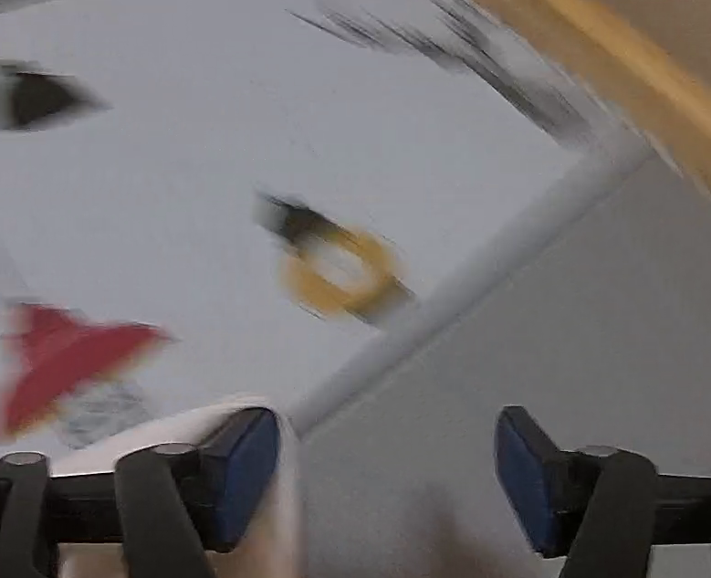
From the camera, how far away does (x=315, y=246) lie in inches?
11.99

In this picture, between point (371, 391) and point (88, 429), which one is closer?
point (88, 429)

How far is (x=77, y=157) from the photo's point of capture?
301mm

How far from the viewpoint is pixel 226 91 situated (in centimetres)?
36.1

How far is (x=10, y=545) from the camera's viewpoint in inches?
2.75

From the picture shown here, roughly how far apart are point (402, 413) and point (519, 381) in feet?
0.19

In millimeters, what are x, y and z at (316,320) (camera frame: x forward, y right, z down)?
(279, -16, 13)

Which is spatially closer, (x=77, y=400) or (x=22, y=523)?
(x=22, y=523)

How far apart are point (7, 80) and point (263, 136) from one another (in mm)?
146

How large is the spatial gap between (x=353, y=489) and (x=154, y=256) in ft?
0.41

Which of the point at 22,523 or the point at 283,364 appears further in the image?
the point at 283,364

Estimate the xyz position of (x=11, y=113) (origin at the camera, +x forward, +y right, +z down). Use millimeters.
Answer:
(309, -176, -87)

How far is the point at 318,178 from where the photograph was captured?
0.33 m

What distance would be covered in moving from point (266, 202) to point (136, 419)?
125 millimetres

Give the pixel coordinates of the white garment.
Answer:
[285, 481]

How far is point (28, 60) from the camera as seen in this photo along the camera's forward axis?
0.34 m

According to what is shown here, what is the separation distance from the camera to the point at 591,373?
0.975ft

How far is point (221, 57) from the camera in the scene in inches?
14.96
